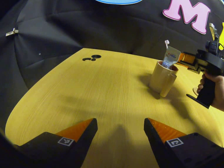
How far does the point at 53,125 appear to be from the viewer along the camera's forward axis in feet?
0.535

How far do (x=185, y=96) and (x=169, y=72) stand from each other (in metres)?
0.157

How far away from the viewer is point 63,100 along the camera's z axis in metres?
0.228

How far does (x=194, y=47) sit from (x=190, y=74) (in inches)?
8.44

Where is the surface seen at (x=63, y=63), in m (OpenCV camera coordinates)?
(-0.224, -0.100, 0.385)

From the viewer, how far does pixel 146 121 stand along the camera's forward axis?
0.437 feet

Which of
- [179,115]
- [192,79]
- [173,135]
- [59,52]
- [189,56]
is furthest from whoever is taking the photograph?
[59,52]

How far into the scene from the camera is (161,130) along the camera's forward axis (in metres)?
0.097

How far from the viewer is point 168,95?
285mm

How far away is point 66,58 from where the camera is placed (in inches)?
22.31

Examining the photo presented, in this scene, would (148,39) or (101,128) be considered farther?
(148,39)

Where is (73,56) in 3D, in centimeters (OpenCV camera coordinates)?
(-21.1, -16.4, 46.1)

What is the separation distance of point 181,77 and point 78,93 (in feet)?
1.628

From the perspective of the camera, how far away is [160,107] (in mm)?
239

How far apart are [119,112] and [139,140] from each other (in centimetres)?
9.0

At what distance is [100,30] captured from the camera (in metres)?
0.459

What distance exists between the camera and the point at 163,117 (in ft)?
0.695

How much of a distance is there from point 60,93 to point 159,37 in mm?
567

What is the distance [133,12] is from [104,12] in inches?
6.09

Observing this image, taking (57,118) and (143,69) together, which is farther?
(143,69)

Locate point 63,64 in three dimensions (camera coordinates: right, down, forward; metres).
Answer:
(-0.221, -0.094, 0.379)

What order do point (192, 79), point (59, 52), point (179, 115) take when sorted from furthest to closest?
1. point (59, 52)
2. point (192, 79)
3. point (179, 115)

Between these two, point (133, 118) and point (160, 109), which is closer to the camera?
point (133, 118)
